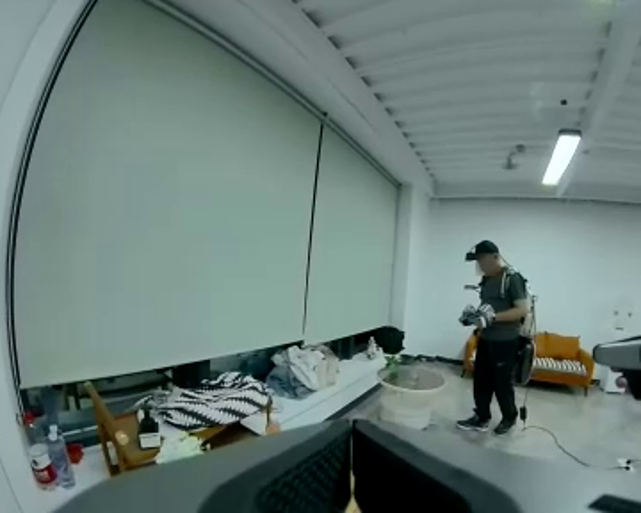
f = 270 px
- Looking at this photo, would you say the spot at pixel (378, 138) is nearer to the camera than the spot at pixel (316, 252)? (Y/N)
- N
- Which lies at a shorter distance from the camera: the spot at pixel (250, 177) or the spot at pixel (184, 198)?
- The nearer to the camera, of the spot at pixel (250, 177) and the spot at pixel (184, 198), is the spot at pixel (184, 198).
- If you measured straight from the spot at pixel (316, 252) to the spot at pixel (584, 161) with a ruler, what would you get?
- The distance separating the spot at pixel (316, 252) and the spot at pixel (584, 161) is roughly 10.8 ft.
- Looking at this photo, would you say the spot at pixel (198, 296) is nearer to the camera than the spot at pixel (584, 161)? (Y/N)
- Y
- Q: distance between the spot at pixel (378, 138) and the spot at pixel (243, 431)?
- As the crow flies, the spot at pixel (378, 138) to the spot at pixel (243, 431) is 8.8 ft.
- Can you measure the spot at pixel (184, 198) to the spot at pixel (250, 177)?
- Measured point to point, the spot at pixel (184, 198) and the spot at pixel (250, 177) are 1.5 ft apart.
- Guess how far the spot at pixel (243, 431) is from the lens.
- The z-distance from the camera to the spot at pixel (243, 431) is 3.9 ft.
